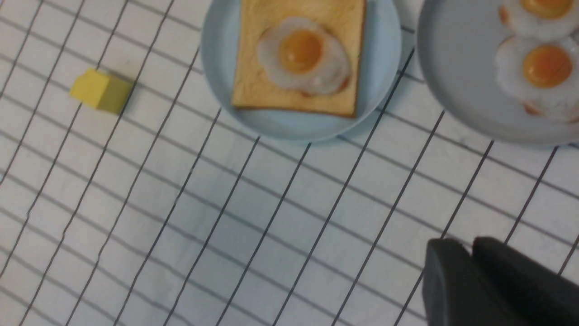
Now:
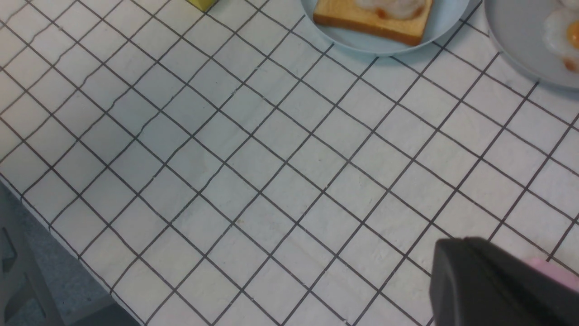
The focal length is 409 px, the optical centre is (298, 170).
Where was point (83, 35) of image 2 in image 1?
[8, 165]
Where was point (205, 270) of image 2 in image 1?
out of view
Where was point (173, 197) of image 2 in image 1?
[148, 324]
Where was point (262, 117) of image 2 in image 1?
[211, 225]
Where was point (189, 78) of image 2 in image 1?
[127, 193]
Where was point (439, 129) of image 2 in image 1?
[396, 207]
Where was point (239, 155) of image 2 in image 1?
[199, 269]
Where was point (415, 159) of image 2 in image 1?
[376, 244]
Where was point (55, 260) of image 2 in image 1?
hidden
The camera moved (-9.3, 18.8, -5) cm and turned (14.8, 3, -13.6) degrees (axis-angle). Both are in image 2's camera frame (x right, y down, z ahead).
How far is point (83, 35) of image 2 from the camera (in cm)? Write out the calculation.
Same point in image 1: (8, 165)
Lens distortion: small
Without the rotation = (8, 165) rotated by (-14.8, -3, 13.6) degrees = (-31, 198)
Parallax in y = 198 - 35 = 163 px
Pixels from centre = 198 - 170 = 28 px
Depth = (focal length * move down - pixels from centre * move ahead) / parallax = (409 * 18.8 - 28 * (-5)) / 163 = (7689.2 - (-140)) / 163 = 7829.2 / 163 = 48.0 cm
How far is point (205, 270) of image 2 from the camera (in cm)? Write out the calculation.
Same point in image 1: out of view, so can't triangulate
Depth ≈ 38.7 cm
